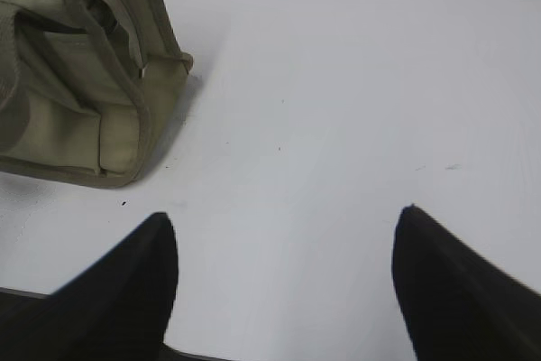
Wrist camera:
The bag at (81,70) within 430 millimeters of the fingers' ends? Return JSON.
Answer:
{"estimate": true}
